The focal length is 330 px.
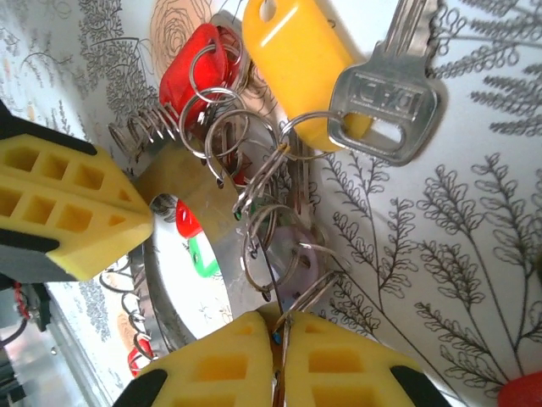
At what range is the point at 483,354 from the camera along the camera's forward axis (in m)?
0.076

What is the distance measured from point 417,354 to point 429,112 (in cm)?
6.2

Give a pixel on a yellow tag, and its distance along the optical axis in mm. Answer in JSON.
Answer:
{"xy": [296, 59], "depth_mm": 85}

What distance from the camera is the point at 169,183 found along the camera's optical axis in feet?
0.425

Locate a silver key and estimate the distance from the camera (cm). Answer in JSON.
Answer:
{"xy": [385, 97], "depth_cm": 7.7}

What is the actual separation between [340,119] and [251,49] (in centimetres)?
3.3

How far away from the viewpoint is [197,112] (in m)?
0.119

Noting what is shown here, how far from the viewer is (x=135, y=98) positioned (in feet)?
0.500

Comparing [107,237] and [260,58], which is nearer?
[260,58]

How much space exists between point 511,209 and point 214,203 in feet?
0.258

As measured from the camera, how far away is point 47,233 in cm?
11.7

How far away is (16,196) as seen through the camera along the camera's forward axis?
0.387ft

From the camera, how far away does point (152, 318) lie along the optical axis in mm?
182

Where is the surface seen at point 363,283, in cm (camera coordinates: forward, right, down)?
(9.3, 2.5, 2.3)

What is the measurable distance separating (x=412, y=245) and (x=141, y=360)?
205 millimetres

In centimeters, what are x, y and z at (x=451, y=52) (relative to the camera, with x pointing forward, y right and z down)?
(6.7, 3.7, -3.1)

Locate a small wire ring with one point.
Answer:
(279, 246)

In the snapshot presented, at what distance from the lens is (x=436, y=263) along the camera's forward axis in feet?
0.258

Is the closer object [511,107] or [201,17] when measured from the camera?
[511,107]

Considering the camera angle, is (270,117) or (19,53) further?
(19,53)
